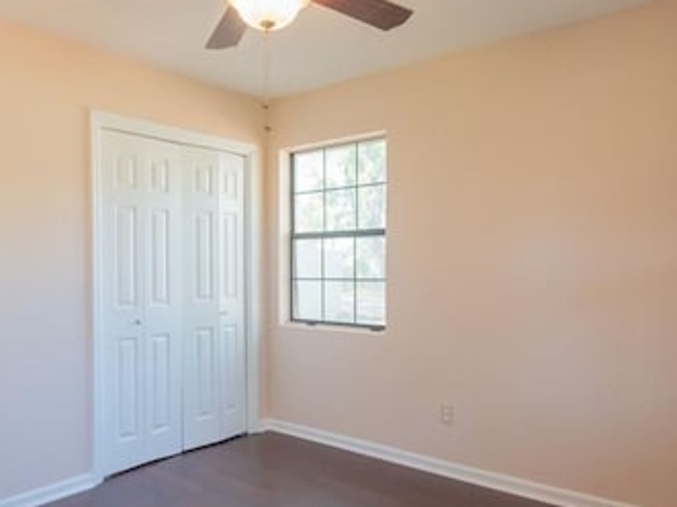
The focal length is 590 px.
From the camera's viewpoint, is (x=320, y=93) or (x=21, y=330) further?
(x=320, y=93)

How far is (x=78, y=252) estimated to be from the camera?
3.17 meters

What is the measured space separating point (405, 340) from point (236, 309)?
124 cm

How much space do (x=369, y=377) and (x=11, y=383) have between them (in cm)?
218

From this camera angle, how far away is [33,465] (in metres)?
2.91

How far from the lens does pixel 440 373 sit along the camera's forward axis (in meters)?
3.65

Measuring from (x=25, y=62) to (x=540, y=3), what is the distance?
2.55 m

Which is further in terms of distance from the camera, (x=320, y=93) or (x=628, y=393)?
(x=320, y=93)

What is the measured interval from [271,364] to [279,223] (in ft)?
3.49

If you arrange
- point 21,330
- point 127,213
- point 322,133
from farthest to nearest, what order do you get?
point 322,133 → point 127,213 → point 21,330

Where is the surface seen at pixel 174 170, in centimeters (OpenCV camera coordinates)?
(-107, -53, 378)

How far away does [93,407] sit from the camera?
3.20 m

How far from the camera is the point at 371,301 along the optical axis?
406 cm

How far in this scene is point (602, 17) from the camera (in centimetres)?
320

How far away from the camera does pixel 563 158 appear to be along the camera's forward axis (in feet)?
10.9

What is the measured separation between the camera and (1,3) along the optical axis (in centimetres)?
265

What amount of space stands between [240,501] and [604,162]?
2.53 m

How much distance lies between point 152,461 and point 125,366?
0.64 meters

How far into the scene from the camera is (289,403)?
14.2ft

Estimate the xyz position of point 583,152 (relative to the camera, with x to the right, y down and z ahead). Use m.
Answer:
(1.21, -0.50, 3.25)

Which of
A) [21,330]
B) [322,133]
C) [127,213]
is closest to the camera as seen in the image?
[21,330]

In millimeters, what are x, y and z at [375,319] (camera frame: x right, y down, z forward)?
(223, 453, 4041)

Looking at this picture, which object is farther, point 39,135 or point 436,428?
point 436,428
